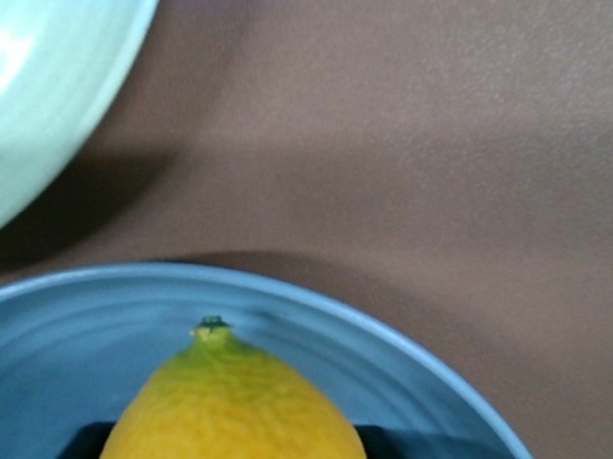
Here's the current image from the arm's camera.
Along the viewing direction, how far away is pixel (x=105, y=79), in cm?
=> 10.9 cm
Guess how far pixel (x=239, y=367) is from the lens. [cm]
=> 10.9 cm
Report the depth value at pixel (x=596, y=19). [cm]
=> 13.0 cm
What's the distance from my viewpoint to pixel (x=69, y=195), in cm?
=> 13.7 cm
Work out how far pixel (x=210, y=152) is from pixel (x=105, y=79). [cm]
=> 3.3 cm
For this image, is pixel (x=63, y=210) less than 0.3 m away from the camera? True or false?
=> true
